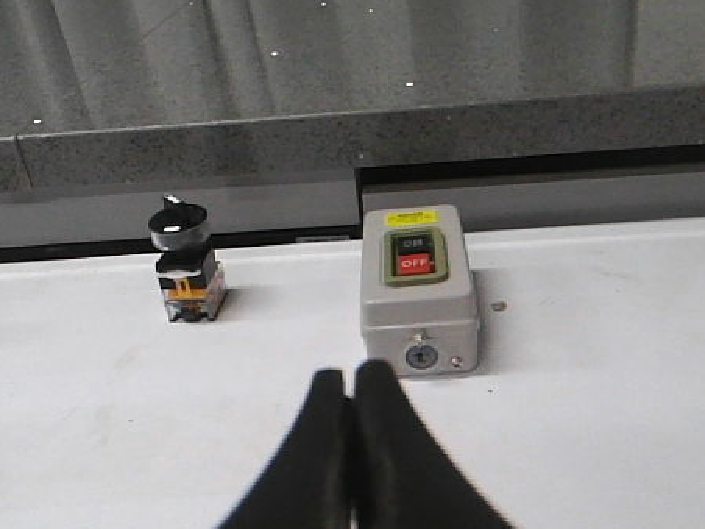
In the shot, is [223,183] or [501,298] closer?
[501,298]

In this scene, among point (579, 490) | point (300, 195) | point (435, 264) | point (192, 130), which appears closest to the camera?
point (579, 490)

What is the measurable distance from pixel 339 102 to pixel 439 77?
7.5 cm

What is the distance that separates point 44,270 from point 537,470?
36.8 centimetres

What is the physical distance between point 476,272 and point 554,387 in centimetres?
11.4

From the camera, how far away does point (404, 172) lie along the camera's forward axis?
0.523 metres

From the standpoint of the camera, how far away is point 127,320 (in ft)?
1.565

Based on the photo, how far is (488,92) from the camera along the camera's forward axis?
1.600 feet

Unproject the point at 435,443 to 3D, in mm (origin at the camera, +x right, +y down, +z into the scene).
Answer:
(9, 20, 88)

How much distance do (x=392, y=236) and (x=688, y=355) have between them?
0.532 ft

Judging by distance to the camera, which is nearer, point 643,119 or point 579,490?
point 579,490

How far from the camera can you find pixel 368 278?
39.8cm

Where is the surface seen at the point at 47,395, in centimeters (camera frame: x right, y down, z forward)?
(-16.5, 7.0, 42.2)

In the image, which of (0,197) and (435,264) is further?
(0,197)

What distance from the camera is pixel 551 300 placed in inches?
17.62

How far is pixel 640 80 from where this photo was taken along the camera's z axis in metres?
0.474

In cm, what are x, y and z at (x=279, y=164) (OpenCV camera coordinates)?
(-4.8, -6.6, 50.2)

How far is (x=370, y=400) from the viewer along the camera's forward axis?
10.0 cm

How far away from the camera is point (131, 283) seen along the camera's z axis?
1.692 ft

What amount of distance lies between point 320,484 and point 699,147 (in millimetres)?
487

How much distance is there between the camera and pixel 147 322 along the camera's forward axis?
47.3 centimetres

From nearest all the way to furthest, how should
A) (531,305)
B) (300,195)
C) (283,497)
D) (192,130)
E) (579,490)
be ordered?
1. (283,497)
2. (579,490)
3. (531,305)
4. (192,130)
5. (300,195)

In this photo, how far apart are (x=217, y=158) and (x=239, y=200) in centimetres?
4.1
